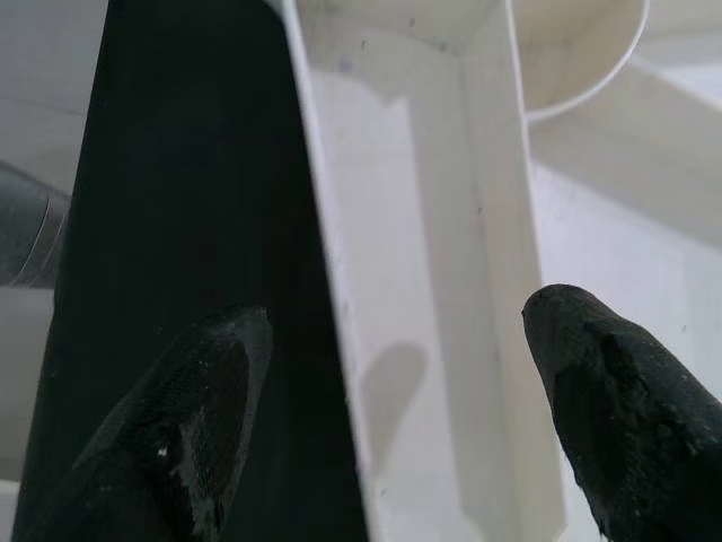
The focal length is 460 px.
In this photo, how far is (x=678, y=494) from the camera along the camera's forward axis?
0.057 m

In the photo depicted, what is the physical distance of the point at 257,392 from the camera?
93mm

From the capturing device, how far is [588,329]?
0.075 meters

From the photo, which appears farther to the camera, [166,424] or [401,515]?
[401,515]

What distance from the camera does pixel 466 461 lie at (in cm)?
17.8

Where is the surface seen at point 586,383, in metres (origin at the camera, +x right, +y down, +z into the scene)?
(0.037, 0.019, 0.074)

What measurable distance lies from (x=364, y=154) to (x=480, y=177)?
4.8 cm

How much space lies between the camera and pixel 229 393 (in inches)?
3.00

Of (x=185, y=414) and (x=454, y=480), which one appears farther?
(x=454, y=480)

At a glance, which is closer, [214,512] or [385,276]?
[214,512]

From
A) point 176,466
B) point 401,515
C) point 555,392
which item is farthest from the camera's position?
point 401,515

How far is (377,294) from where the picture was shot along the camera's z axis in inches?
6.73

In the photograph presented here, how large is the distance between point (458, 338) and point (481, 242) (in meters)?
0.039

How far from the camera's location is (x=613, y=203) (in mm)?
214

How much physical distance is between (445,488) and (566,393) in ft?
0.367

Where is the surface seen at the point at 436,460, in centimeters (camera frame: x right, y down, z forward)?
(2.9, 7.3, 17.4)

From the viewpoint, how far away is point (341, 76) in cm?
17.0

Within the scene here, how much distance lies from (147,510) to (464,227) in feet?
0.489

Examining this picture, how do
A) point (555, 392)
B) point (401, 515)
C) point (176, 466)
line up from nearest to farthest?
point (176, 466), point (555, 392), point (401, 515)

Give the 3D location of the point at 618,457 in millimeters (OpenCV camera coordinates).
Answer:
(38, 27, 66)

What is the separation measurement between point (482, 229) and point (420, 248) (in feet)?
0.090

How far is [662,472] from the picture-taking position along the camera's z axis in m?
0.059

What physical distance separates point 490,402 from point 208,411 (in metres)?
0.139
